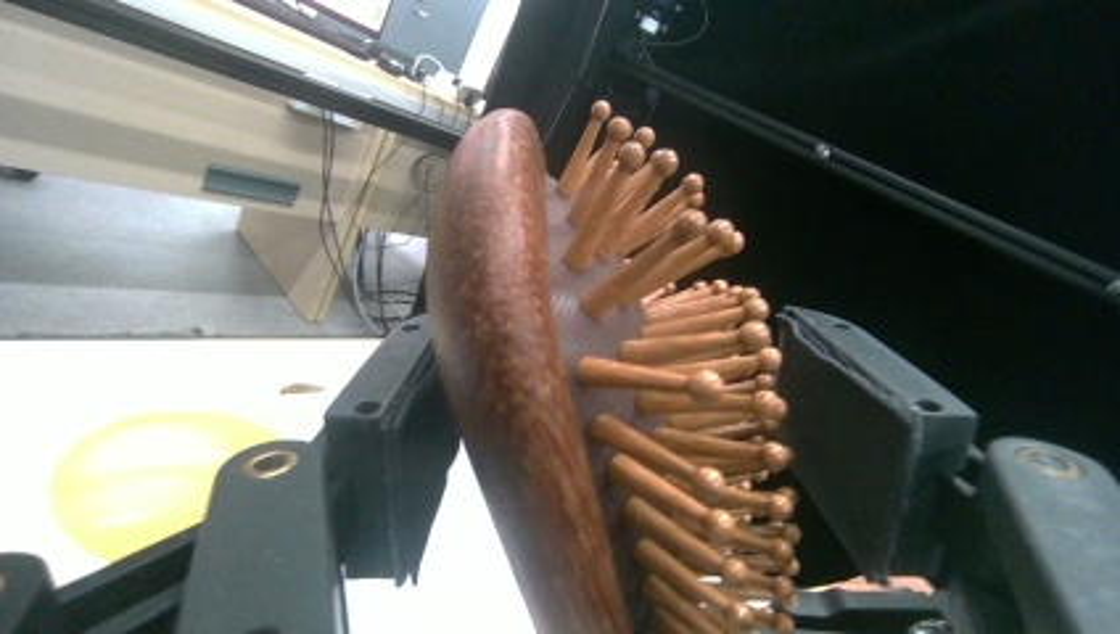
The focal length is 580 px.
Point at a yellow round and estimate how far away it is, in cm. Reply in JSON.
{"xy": [133, 474], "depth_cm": 18.9}
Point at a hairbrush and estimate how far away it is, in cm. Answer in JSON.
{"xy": [603, 339], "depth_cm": 8.3}
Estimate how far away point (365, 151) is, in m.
1.449
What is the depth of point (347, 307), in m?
1.773
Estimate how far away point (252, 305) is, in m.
1.598
